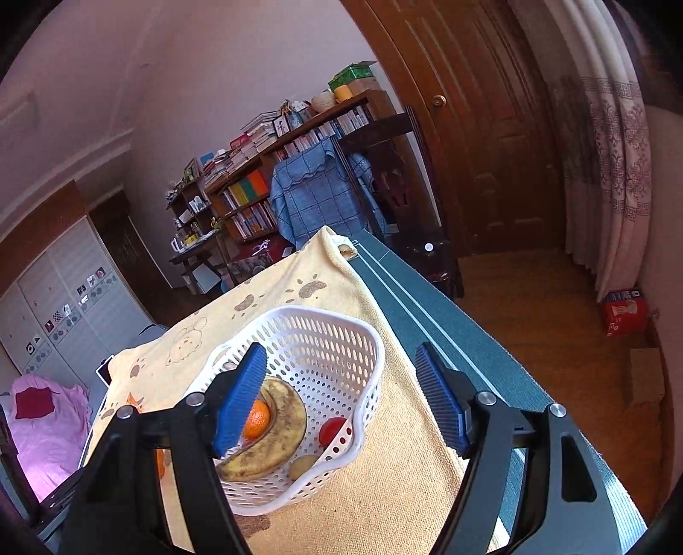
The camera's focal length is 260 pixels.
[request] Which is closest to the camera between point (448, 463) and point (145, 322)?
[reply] Going with point (448, 463).
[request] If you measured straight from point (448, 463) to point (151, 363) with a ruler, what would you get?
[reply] I get 56 cm.
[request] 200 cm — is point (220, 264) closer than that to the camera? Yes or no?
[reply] no
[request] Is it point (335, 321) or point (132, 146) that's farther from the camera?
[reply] Point (132, 146) sits farther back.
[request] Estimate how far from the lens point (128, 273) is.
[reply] 405 cm, roughly.
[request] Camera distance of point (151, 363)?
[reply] 43 cm, roughly.
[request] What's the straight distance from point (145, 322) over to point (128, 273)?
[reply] Straight line: 194 cm.
